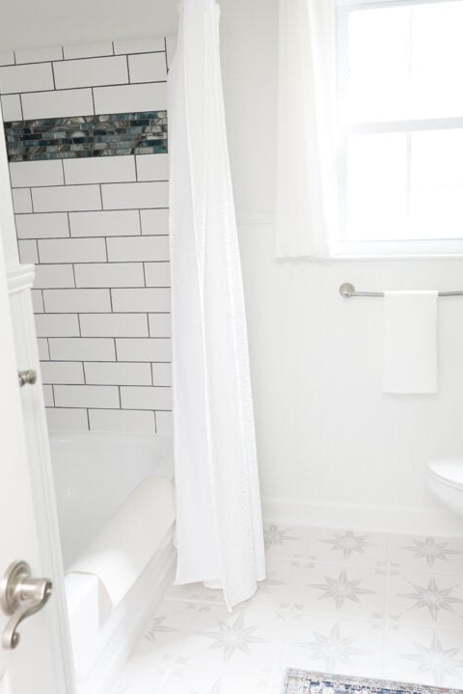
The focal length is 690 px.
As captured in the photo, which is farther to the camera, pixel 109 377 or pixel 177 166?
pixel 109 377

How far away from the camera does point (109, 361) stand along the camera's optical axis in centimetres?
273

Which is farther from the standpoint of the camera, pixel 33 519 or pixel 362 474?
pixel 362 474

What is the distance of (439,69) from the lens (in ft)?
7.76

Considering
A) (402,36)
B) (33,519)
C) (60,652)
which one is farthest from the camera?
(402,36)

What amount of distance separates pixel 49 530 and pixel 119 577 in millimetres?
723

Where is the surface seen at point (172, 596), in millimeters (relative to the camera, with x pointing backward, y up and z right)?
(-2331, -830, -197)

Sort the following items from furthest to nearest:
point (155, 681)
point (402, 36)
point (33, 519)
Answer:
point (402, 36) > point (155, 681) > point (33, 519)

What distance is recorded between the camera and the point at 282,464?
2.72m

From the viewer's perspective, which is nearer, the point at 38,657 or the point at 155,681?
the point at 38,657

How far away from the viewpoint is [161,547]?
90.3 inches

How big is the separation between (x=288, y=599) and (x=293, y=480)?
55 cm

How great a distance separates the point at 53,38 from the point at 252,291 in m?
1.17

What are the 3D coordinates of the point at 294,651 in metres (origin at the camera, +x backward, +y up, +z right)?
(-2.04, -0.89, 0.19)

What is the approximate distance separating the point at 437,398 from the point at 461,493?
481 mm

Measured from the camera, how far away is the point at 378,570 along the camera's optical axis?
7.91ft

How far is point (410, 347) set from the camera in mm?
2416

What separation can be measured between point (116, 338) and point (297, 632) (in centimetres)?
125

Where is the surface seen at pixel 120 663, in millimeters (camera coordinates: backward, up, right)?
(-1998, -901, -317)

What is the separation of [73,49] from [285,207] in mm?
946

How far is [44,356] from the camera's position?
2.81 meters

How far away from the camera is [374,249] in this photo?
8.23ft

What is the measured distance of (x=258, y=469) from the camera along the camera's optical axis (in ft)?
8.58
